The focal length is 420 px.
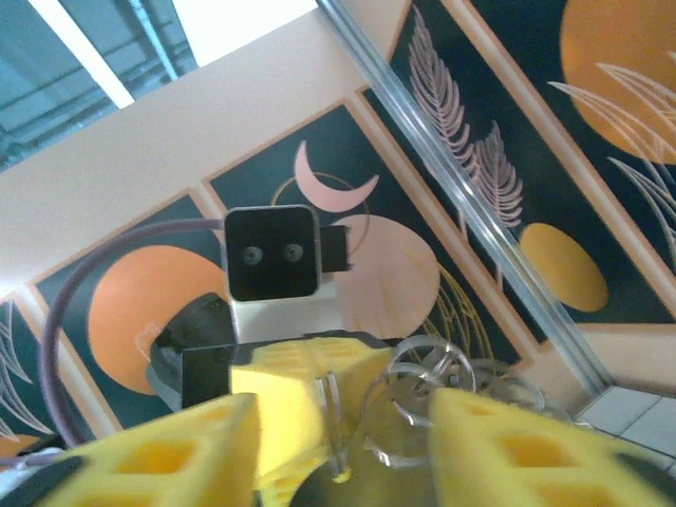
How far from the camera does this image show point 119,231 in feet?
2.440

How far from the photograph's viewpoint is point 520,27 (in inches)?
20.08

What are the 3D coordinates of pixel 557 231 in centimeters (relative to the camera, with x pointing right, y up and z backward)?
(35.3, 4.2, -66.6)

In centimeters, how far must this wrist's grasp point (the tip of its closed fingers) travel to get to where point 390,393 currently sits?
2.7

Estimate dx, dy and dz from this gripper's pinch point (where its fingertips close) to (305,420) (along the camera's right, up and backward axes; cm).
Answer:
(-1.0, -0.4, -0.6)

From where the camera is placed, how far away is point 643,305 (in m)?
0.595

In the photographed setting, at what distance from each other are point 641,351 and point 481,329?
25.1cm

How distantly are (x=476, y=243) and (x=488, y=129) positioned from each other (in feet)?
0.760

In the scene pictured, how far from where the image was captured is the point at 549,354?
794 millimetres

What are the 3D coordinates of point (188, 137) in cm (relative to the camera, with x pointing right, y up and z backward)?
(-28.0, 22.5, -78.0)

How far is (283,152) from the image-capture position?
801mm

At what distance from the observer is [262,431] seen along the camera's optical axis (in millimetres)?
107

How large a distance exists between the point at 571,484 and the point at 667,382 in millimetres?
775

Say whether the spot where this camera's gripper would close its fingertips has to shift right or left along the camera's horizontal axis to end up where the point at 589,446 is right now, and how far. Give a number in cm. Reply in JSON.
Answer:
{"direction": "right", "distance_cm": 3.8}

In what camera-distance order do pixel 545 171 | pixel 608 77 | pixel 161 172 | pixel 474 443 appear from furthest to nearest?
pixel 161 172
pixel 545 171
pixel 608 77
pixel 474 443

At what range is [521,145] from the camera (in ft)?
2.055

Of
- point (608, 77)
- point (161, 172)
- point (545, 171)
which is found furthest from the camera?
point (161, 172)

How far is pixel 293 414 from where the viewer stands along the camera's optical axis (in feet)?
0.334

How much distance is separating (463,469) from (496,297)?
0.780 metres

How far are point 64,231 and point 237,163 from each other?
1.072 feet

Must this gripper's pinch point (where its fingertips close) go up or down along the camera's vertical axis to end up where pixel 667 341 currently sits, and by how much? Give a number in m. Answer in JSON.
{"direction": "down", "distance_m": 0.086}

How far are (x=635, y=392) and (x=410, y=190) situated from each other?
0.513 meters

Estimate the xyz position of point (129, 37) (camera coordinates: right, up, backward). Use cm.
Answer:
(-137.8, 145.8, -273.3)

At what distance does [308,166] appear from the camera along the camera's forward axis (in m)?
0.804

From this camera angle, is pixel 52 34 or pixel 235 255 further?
pixel 52 34

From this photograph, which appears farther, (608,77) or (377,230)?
(377,230)

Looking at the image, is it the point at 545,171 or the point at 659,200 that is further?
the point at 545,171
